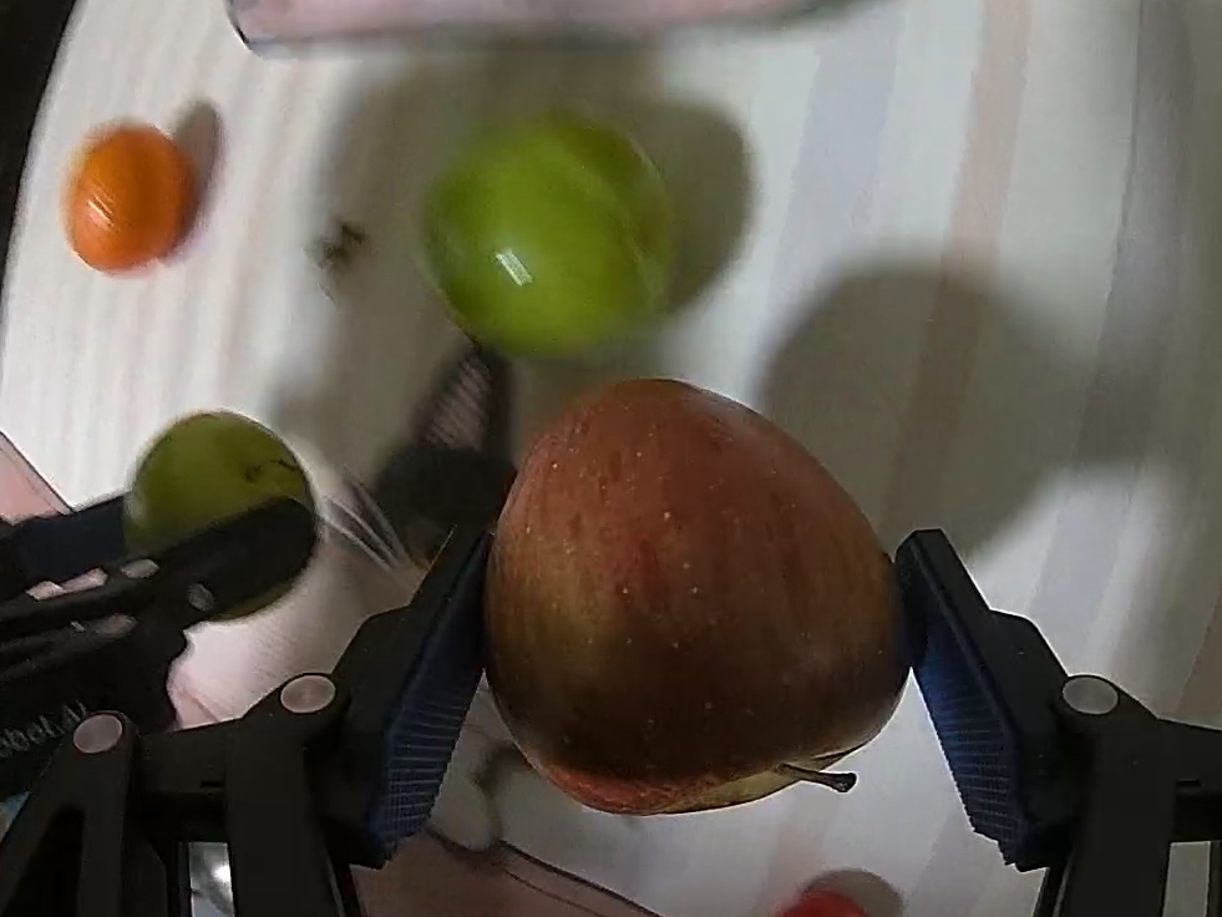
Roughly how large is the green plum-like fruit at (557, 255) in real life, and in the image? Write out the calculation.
Physical size ≈ 4.9 cm
Edges: (507, 129), (594, 346)
Apparent size = √((594 - 507)² + (346 - 129)²) = 234 px
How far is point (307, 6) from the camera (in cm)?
22.4
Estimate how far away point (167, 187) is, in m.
0.244
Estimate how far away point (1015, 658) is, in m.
0.080
